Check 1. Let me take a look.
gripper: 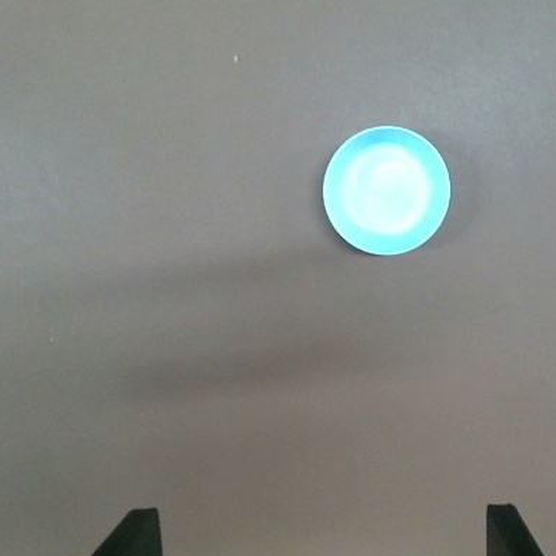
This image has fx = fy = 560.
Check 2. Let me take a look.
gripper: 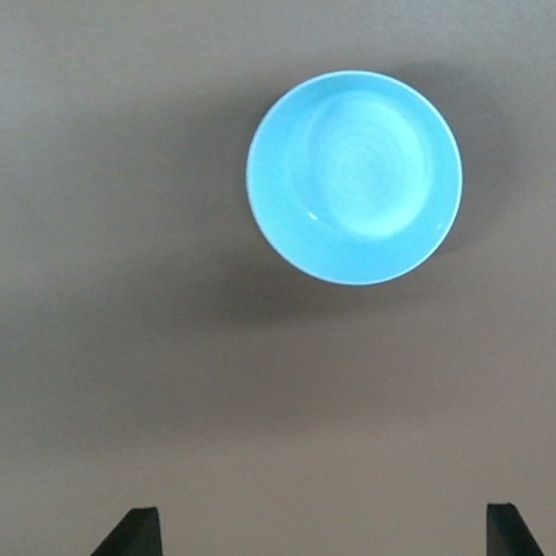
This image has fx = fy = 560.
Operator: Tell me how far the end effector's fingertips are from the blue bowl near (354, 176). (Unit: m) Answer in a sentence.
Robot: The straight-line distance between the gripper tips and the blue bowl near (354, 176) is 0.239 m.
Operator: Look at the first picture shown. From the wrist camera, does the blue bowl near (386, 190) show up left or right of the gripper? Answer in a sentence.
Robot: In the photo, the blue bowl near (386, 190) is found to the right of the gripper.
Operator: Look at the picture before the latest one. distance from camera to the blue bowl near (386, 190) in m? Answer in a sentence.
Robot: The blue bowl near (386, 190) has a depth from the camera of 0.563 m.
